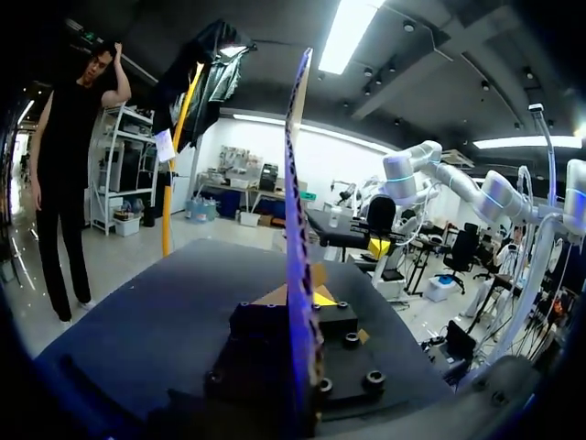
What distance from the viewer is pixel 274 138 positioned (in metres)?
4.78

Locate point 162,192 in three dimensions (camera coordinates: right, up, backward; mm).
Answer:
(-2627, 460, -3190)

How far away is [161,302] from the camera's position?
30.3 cm

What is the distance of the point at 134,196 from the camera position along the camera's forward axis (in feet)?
7.76

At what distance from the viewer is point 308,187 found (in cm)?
489.2

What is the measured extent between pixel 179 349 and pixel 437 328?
2174 millimetres

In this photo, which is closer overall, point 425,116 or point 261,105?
point 425,116

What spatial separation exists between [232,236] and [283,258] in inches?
106.33

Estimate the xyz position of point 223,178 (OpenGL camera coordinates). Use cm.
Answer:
(-170.6, 89.1, -440.5)

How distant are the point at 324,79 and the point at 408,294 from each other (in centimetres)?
404.8

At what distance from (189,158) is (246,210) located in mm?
1852

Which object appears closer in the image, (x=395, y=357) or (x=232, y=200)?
(x=395, y=357)

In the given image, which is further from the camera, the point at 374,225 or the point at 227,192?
the point at 227,192

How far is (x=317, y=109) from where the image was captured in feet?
14.09

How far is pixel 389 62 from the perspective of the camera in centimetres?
206.3

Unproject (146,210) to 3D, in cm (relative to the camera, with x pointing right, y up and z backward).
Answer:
(-250.3, 8.1, -258.9)

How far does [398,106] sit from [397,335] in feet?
15.09

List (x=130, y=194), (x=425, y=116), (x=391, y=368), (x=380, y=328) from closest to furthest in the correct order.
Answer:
(x=391, y=368), (x=380, y=328), (x=130, y=194), (x=425, y=116)

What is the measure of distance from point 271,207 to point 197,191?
6.262 ft

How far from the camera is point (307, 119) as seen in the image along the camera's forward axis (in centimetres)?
434.4

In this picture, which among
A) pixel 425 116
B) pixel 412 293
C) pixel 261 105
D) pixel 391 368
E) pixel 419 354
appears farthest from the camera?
pixel 261 105

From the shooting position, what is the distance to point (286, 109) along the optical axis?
4.26 meters

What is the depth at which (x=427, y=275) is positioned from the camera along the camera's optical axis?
289.3cm
